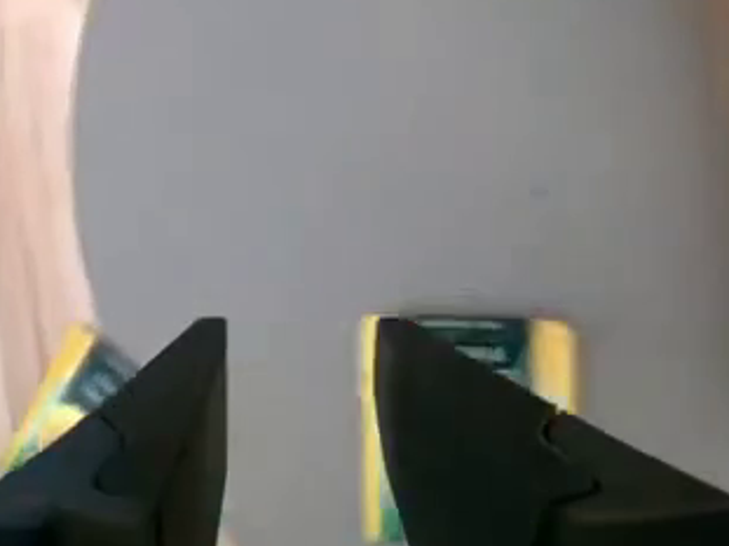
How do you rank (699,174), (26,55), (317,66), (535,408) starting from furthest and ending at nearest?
(26,55), (317,66), (699,174), (535,408)

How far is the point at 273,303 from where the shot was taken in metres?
0.271

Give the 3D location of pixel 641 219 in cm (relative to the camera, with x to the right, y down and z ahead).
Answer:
(8.0, -1.7, 23.9)

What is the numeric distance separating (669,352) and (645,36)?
9.3cm

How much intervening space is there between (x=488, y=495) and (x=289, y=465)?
20.9 centimetres

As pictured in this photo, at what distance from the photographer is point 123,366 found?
0.951 ft

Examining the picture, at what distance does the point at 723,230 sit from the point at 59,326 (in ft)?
0.776

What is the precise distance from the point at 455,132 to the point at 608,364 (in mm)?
84

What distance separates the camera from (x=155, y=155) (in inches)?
11.06

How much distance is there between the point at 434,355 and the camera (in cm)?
9.3

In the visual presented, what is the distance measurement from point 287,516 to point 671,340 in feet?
0.454

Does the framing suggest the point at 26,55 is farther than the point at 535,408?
Yes

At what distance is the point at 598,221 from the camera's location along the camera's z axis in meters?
0.242

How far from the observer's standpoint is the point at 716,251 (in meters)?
0.235

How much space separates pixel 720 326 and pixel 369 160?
0.114 metres

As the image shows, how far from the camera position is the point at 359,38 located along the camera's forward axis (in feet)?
0.845

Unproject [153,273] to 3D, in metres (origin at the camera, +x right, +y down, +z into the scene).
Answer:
(-0.081, 0.000, 0.284)

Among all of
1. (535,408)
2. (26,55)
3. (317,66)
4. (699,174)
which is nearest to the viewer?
(535,408)

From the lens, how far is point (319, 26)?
26.1 cm

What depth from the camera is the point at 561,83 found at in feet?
0.796

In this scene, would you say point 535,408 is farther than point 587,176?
No

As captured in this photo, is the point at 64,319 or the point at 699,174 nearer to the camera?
the point at 699,174

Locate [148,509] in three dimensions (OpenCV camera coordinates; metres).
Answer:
(-0.017, 0.018, 0.057)
